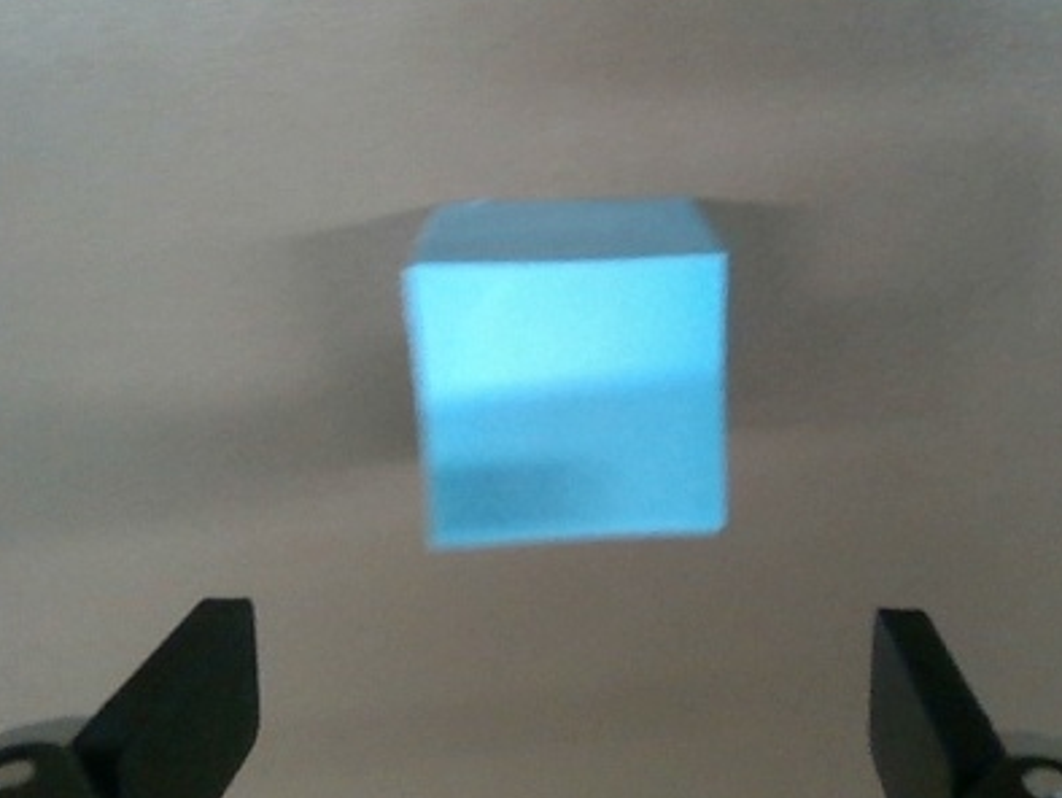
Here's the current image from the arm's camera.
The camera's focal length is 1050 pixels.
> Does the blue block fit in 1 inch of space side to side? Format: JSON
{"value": false}
